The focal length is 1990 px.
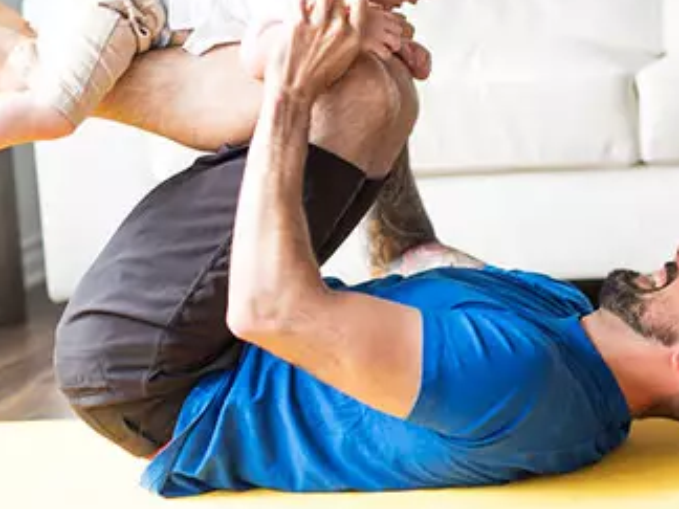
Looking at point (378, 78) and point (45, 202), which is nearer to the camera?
point (378, 78)

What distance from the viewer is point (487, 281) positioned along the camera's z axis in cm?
263

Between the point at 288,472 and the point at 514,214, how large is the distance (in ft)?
4.53

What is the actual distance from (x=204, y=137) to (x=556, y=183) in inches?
53.2

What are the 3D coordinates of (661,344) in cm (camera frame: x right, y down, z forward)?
(41, 11, 251)

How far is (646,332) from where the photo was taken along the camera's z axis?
252cm

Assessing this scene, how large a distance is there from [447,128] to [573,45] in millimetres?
425

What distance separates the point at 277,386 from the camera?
2.56 m

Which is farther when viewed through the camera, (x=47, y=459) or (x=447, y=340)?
(x=47, y=459)

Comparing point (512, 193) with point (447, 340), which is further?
point (512, 193)

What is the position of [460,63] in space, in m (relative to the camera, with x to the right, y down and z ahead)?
(0.25, -0.40, 4.16)

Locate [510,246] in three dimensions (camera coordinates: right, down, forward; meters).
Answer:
(0.34, -0.02, 3.90)

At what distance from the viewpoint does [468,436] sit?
243cm

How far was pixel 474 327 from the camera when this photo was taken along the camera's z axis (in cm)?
238

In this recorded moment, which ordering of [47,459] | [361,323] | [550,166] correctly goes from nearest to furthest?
[361,323] < [47,459] < [550,166]

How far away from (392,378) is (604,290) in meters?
0.40

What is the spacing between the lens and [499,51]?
4.13 metres

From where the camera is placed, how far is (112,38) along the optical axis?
8.50 ft

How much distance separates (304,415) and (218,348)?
0.14 m

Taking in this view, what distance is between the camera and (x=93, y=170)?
13.5ft

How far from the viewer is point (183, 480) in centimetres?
265

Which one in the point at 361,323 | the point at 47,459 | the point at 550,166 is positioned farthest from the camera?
the point at 550,166

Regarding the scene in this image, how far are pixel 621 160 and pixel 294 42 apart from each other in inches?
59.7
